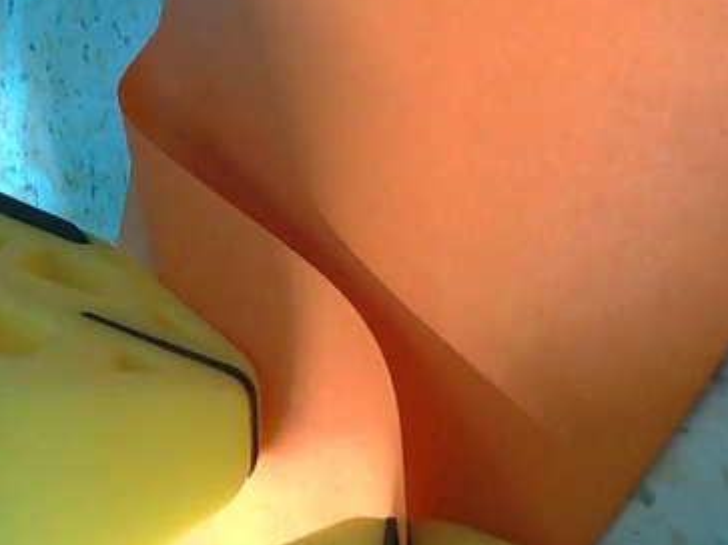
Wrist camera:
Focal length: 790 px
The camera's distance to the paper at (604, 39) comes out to 0.067 m.
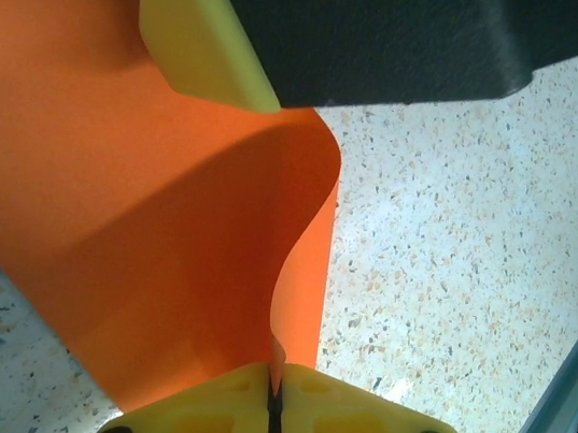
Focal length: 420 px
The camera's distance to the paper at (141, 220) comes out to 0.108 m.
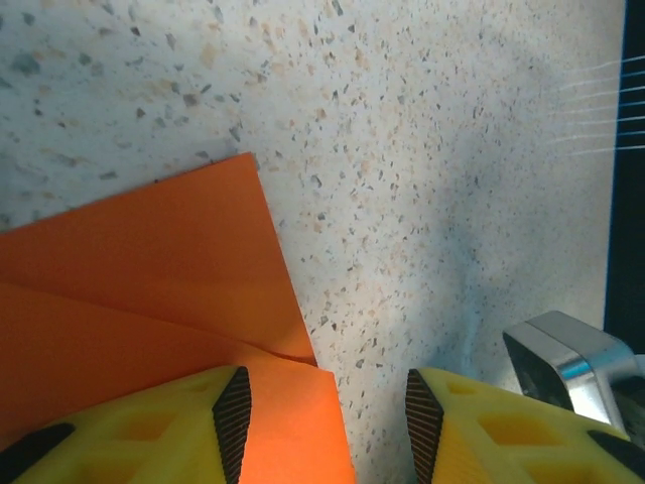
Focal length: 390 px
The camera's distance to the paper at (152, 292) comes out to 0.081 m.
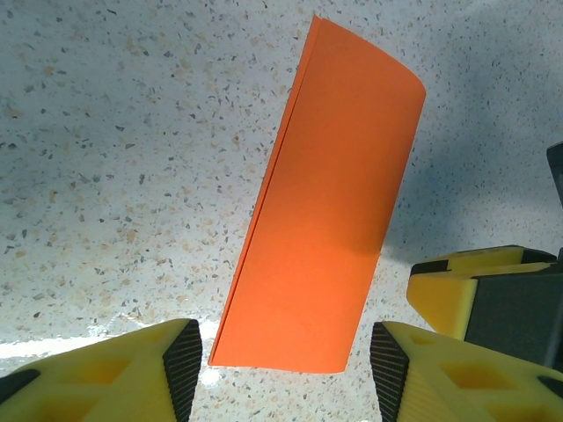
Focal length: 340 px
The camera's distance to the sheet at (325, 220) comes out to 0.200 m.
